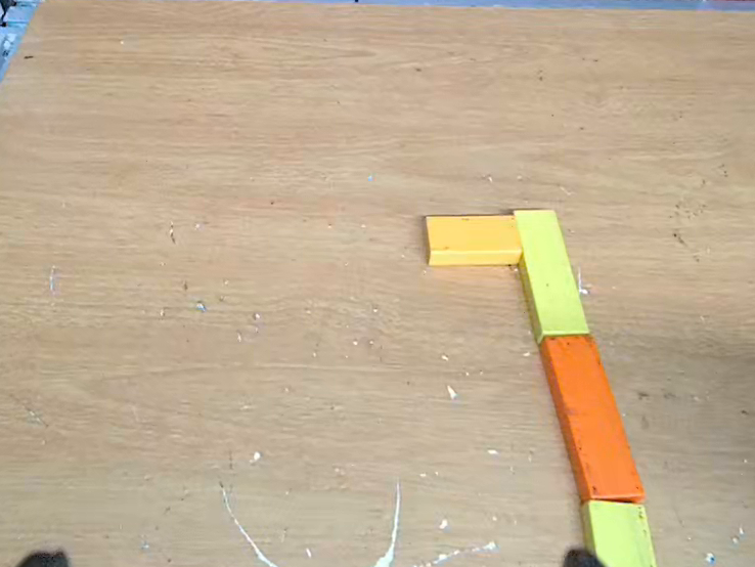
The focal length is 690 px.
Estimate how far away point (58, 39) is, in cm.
60.4
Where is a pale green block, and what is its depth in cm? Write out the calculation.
Position in the image: (546, 259)
Edges: (531, 210), (562, 335)
Size in pixels = √((562 − 531)² + (335 − 210)²) = 129 px
Real size ≈ 8.2 cm
Distance from the camera = focal length × real size ÷ size in pixels = 690 × 8.2 ÷ 129 = 43.9 cm
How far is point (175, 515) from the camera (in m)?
0.364
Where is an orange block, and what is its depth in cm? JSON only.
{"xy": [580, 387], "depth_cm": 39.0}
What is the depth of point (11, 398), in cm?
40.6
